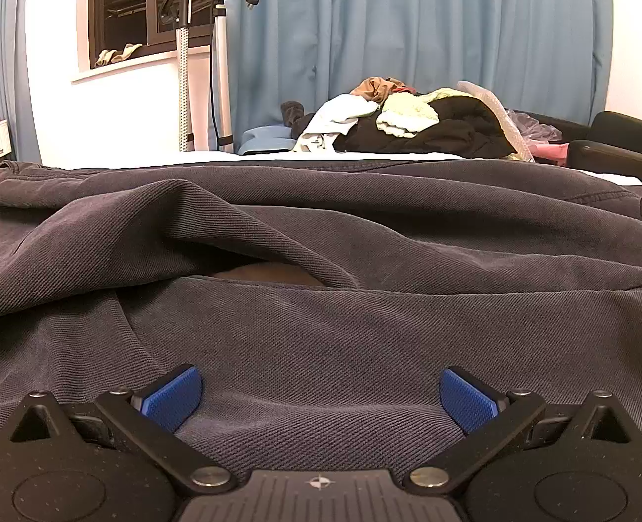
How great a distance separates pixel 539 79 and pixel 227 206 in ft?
5.456

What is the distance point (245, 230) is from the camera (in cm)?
17.6

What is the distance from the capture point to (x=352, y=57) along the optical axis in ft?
4.076

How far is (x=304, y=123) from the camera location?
1236mm

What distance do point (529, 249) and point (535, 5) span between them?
5.163ft

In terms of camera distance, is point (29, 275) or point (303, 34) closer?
point (29, 275)

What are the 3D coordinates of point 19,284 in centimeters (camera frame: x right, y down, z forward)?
(-14.3, 0.9, 13.4)

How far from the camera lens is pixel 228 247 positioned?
0.598 ft

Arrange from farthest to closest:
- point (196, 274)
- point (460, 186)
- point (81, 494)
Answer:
point (460, 186) → point (196, 274) → point (81, 494)

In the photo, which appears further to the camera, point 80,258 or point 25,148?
point 25,148

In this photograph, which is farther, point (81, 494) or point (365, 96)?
point (365, 96)

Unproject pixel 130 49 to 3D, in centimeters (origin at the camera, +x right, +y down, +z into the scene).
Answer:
(-80.6, -91.6, 125.3)

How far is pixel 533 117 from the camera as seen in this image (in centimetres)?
131.0

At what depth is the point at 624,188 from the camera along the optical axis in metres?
0.298

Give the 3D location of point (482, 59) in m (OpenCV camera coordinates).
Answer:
(0.643, -0.814, 1.235)

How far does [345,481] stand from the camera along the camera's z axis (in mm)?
58

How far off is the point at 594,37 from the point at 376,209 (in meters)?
1.828

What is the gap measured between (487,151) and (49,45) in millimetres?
1809

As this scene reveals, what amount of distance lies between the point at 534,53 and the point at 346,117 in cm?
97.3

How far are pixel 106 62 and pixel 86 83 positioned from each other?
12.8cm

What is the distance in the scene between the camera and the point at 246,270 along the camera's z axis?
19.6cm

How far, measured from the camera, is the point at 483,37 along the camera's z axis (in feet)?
3.892

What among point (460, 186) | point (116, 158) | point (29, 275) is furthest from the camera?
point (116, 158)
